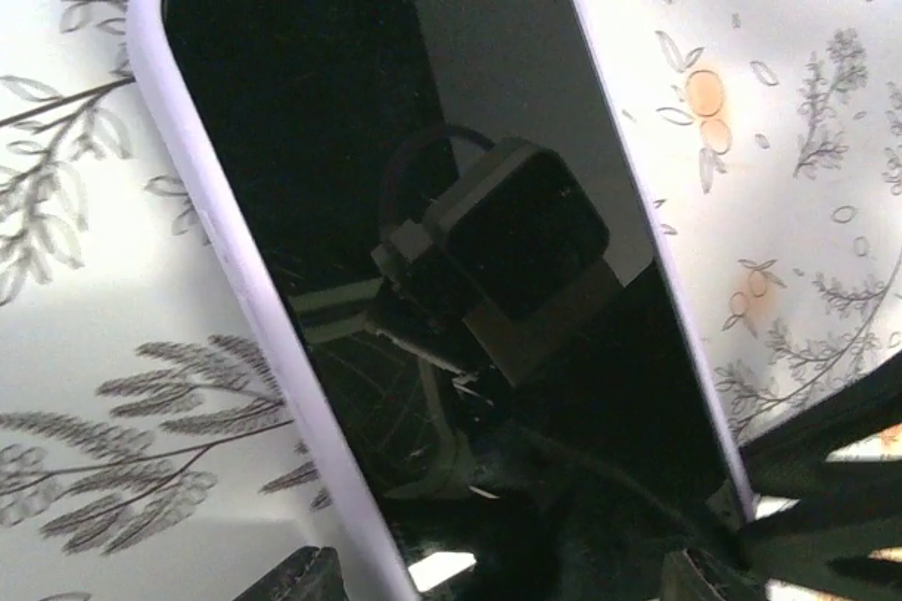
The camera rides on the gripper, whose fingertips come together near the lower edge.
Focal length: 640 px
The axial distance from the jaws to the phone at pixel [386, 128] is 2.7cm.
Getting the TCP in line with the phone at pixel [386, 128] takes 1.8cm left and 6.2cm up.
